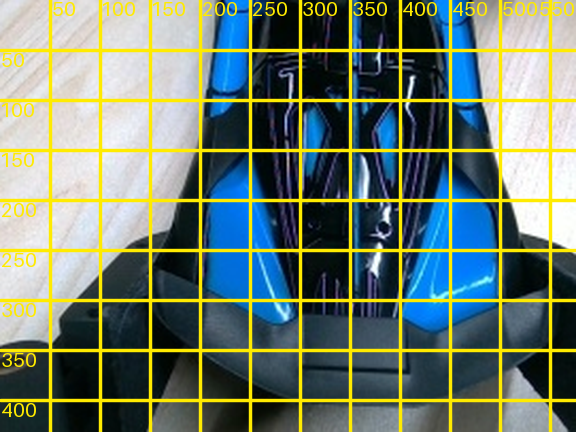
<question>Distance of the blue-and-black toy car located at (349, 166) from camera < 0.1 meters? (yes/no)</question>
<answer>yes</answer>
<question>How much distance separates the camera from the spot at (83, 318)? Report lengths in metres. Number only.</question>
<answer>0.062</answer>
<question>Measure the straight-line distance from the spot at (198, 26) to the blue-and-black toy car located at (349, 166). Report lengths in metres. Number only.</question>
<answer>0.090</answer>
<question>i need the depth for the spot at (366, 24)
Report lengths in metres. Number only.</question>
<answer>0.089</answer>
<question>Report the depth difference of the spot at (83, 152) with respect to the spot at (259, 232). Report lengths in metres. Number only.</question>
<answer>0.046</answer>
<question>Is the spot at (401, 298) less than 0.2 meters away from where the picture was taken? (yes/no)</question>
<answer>yes</answer>
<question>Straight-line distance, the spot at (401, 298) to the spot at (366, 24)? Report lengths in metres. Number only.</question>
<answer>0.052</answer>
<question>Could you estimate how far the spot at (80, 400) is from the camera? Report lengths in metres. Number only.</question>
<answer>0.063</answer>
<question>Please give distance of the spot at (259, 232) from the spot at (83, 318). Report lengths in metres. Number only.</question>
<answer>0.030</answer>
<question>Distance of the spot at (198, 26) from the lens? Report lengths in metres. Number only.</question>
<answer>0.144</answer>
